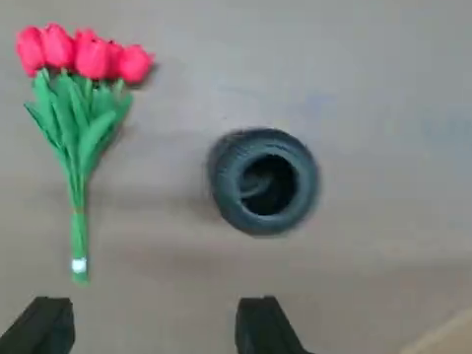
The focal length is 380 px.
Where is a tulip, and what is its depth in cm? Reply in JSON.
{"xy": [136, 61], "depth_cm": 44.2}
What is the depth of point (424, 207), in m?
0.51
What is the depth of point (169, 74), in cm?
50.0
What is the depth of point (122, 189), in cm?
52.3
